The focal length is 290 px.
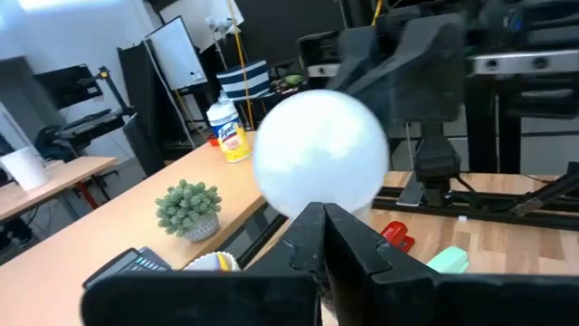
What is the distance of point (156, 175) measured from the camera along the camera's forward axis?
1.298 m

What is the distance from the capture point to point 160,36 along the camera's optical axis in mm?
3541

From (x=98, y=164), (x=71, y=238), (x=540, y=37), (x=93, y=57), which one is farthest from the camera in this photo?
(x=93, y=57)

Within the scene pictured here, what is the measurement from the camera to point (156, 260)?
66.3 centimetres

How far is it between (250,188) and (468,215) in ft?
1.895

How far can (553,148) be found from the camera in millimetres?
1912

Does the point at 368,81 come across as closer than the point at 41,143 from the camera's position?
Yes

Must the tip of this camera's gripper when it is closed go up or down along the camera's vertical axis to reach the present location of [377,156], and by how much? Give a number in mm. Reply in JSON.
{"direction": "up", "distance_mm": 23}

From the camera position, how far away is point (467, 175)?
738mm

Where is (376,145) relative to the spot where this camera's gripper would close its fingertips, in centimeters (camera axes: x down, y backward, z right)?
(-2.8, -1.2, 2.5)

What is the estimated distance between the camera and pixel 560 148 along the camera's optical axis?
1.891 metres

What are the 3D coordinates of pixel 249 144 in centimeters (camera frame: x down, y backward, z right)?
(-9.1, -125.0, -18.3)

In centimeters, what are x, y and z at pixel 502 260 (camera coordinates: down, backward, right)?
(16.4, -50.2, 36.5)

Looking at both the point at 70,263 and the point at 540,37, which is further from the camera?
the point at 70,263

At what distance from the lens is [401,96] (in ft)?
0.513

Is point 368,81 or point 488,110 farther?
point 488,110

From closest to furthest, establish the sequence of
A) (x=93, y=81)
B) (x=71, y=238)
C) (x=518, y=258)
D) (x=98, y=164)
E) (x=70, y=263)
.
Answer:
(x=518, y=258) → (x=70, y=263) → (x=71, y=238) → (x=98, y=164) → (x=93, y=81)

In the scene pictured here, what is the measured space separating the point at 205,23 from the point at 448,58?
13.271ft

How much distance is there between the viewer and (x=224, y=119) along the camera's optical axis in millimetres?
1077

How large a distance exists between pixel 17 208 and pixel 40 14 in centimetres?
287.9

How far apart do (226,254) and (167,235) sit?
32.8cm

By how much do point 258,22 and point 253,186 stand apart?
121.79 inches

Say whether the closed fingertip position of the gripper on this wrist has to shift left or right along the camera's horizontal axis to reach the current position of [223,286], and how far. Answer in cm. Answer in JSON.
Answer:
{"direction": "left", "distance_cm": 1.8}

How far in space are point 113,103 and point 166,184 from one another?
8.506 ft

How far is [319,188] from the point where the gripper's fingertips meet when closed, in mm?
13

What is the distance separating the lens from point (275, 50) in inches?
137.90

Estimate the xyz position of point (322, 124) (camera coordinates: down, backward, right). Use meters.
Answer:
(-0.017, -0.121, 0.013)
